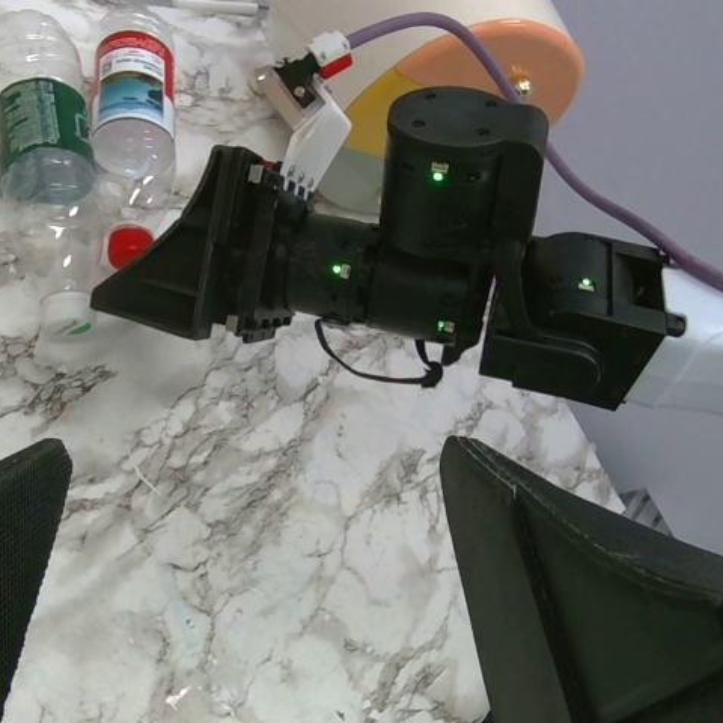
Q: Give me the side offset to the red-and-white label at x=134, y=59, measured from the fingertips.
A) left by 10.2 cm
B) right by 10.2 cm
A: A
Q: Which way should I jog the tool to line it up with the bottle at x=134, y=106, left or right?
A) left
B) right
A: A
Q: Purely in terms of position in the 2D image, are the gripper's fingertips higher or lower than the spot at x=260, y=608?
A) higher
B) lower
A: A
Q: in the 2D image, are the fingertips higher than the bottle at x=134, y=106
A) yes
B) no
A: B
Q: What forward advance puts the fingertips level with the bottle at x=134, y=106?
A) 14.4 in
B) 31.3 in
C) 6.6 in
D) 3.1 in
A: A
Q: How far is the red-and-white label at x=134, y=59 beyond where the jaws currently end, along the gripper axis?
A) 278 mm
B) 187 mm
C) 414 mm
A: C
